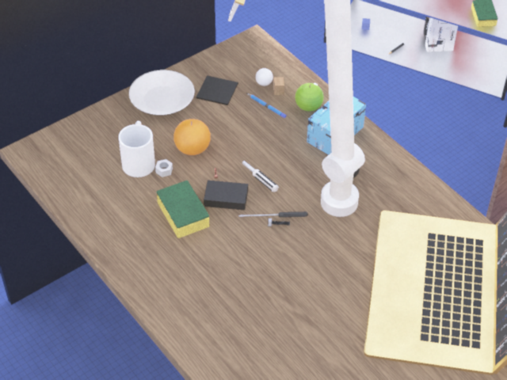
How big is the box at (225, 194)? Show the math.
True size: about 8.7 cm
Edges: (205, 193), (247, 197)
Size in pixels = sqrt((247 - 205)^2 + (197 - 193)^2) = 42 px
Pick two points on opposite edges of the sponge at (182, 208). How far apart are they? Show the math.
True size: about 7.8 cm
Edges: (166, 218), (199, 199)
Size in pixels = sqrt((199 - 166)^2 + (218 - 199)^2) = 38 px
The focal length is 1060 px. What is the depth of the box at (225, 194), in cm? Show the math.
Depth = focal length * true size / size in pixels = 1060 * 8.7 / 42 = 219.6 cm
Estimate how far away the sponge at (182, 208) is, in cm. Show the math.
Depth = focal length * true size / size in pixels = 1060 * 7.8 / 38 = 217.6 cm
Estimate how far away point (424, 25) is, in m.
3.809
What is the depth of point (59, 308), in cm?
298.3
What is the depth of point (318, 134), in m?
2.280
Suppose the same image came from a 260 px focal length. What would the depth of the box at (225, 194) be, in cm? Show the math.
Depth = focal length * true size / size in pixels = 260 * 8.7 / 42 = 53.9 cm
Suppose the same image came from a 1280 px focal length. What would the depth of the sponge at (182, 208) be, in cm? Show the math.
Depth = focal length * true size / size in pixels = 1280 * 7.8 / 38 = 262.7 cm
